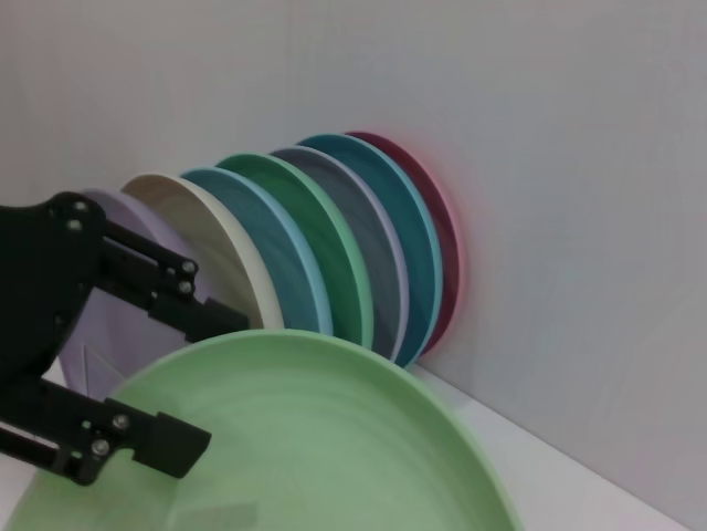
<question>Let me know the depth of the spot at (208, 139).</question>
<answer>About 66.8 centimetres.</answer>
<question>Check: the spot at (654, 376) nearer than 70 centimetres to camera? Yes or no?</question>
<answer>Yes.</answer>
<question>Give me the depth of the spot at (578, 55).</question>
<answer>About 39.1 centimetres.</answer>
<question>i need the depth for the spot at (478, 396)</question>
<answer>About 53.7 centimetres.</answer>
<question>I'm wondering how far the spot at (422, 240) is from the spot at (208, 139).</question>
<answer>About 30.7 centimetres.</answer>
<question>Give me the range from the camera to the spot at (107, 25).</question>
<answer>About 69.5 centimetres.</answer>
